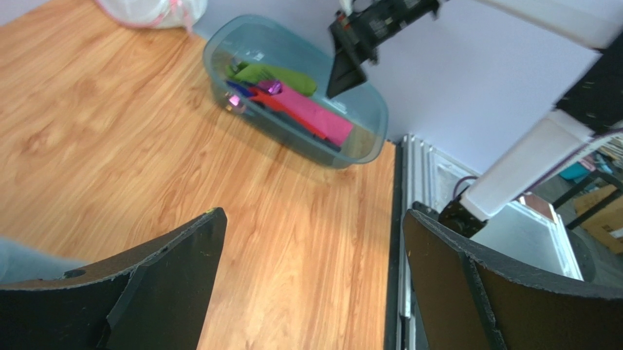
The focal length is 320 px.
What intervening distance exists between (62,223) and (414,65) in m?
0.67

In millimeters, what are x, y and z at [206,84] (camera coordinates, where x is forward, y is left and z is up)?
(587, 204, 175)

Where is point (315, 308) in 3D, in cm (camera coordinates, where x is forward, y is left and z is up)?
(46.2, 0.0, -19.2)

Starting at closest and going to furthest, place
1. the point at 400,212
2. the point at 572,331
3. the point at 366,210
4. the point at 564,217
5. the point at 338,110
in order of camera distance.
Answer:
the point at 572,331 < the point at 366,210 < the point at 400,212 < the point at 338,110 < the point at 564,217

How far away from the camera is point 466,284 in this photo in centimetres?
8.8

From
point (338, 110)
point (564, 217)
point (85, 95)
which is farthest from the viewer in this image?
point (564, 217)

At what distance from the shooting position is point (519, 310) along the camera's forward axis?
0.07m

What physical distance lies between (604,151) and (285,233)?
157.86 inches

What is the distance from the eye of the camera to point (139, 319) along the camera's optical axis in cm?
7.7

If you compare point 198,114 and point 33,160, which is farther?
point 198,114

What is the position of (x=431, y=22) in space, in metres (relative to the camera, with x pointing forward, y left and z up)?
(0.612, -0.225, 0.305)

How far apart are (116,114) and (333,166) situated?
36.7cm

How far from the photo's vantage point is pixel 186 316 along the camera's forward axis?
10.5 centimetres

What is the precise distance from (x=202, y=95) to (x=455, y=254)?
564 millimetres

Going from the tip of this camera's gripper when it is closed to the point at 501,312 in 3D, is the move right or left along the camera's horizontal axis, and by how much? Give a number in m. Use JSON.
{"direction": "right", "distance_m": 0.043}

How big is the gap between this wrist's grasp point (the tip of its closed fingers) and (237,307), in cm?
32.2

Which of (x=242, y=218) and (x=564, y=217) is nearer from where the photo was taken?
(x=242, y=218)

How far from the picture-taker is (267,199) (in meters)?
0.52

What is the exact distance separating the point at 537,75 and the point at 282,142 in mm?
542

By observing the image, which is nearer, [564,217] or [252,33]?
[252,33]

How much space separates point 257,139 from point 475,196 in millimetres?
381

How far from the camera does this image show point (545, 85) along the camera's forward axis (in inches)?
25.84

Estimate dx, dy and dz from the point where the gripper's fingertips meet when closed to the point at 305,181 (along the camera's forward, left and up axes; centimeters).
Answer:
(43.0, 1.8, 1.3)

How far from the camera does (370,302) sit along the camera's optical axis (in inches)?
20.14

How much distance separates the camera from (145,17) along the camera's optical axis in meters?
0.55

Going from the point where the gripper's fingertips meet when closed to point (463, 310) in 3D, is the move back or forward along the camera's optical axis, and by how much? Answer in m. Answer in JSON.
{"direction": "back", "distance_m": 0.059}

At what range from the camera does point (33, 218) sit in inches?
14.26
